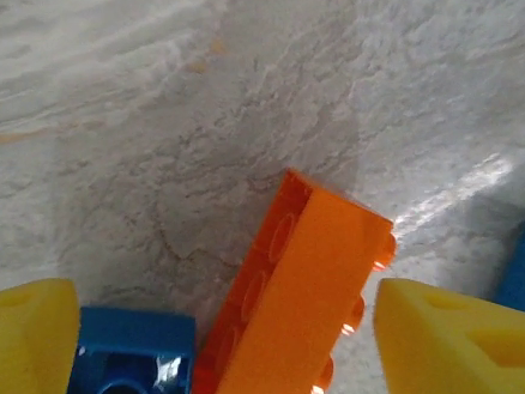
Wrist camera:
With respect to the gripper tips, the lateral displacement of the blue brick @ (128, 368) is 2 centimetres to the left.
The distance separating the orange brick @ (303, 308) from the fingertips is 2 centimetres.
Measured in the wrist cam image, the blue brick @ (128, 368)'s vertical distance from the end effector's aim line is 3 centimetres down.
